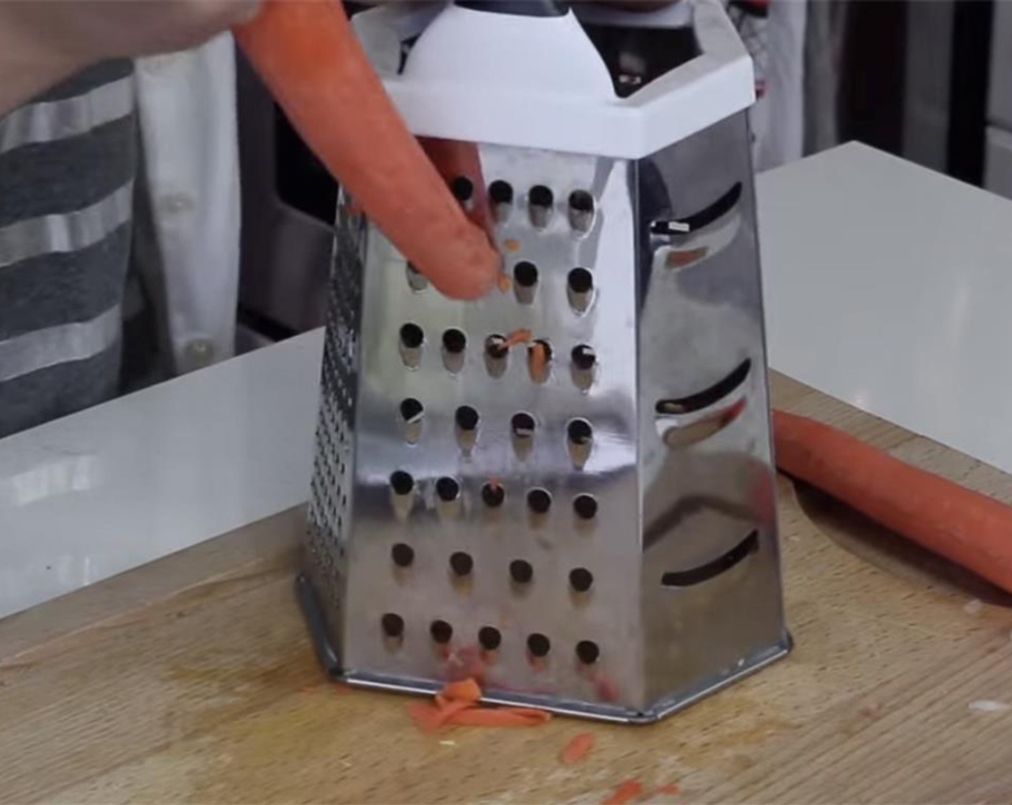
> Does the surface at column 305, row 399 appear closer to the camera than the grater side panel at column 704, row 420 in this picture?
No
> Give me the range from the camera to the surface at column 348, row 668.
87.3 centimeters
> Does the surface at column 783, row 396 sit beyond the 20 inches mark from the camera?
Yes
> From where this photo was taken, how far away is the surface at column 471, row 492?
84.8 centimeters
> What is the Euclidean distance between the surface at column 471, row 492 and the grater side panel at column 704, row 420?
7.8 centimeters
